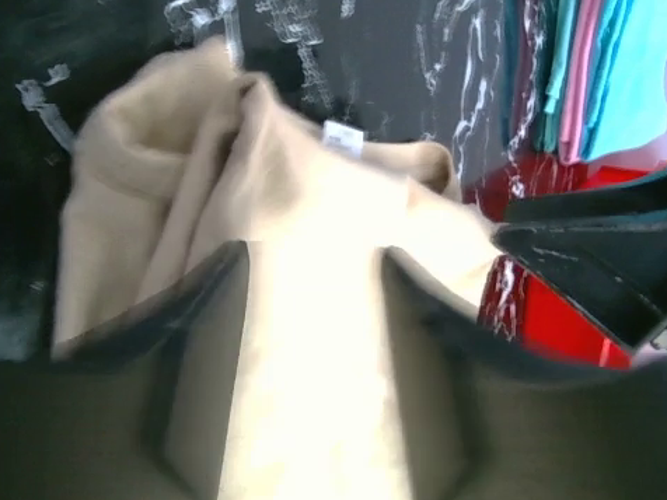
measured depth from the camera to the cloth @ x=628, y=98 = 47.5 cm
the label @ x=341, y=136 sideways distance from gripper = right: 1.0 cm
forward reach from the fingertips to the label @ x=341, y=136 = 7.7 cm
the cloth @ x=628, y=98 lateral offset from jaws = right: 27.0 cm
